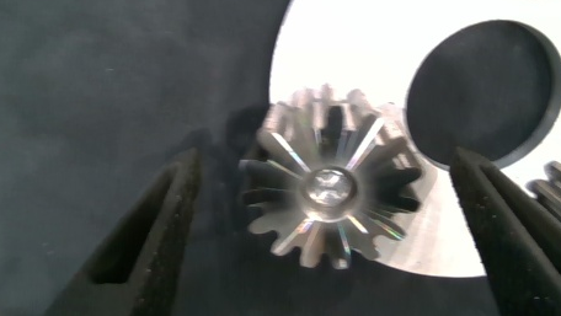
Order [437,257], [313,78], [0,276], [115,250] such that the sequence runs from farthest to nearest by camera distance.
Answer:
[0,276] > [437,257] > [313,78] > [115,250]

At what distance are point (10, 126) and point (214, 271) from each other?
0.310ft

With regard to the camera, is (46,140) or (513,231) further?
(46,140)

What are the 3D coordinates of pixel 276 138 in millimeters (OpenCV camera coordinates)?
(-1, -5, 108)

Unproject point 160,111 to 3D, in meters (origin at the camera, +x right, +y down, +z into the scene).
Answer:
(-0.042, -0.016, 0.142)

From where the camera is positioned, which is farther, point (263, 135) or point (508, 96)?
point (508, 96)

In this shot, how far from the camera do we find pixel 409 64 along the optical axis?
4.89 inches

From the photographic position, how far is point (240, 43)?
0.132 meters

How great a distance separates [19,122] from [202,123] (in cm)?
6.9

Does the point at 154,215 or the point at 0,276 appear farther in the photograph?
the point at 0,276

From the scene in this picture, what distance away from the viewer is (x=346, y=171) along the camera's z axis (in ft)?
0.362

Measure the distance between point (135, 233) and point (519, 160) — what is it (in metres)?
0.122

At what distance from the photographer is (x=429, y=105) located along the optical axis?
5.23 inches

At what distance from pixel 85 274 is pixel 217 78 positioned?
7.9cm

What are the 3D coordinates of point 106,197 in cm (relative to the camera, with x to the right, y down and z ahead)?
(-6.8, 1.6, 15.6)

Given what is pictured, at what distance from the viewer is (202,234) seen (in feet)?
0.523

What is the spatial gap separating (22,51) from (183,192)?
3.28 inches

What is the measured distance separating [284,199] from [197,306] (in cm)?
8.8

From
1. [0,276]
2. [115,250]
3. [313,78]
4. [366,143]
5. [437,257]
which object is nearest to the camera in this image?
[115,250]

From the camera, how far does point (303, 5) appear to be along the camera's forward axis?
120 mm

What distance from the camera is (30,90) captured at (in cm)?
14.4

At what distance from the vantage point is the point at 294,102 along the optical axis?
128 mm

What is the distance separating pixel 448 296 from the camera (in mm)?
161
